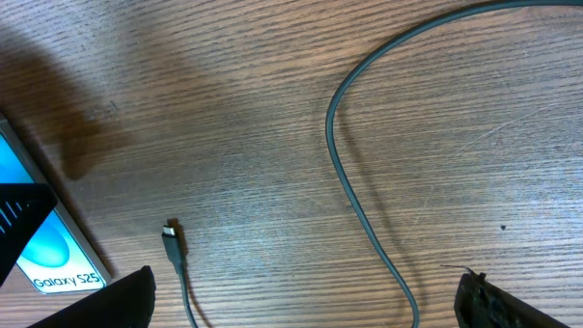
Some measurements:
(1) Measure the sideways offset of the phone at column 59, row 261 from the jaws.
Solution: 0.184 m left.
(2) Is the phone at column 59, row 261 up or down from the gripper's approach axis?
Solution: Down.
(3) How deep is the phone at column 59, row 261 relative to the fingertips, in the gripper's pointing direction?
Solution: ~0.109 m.
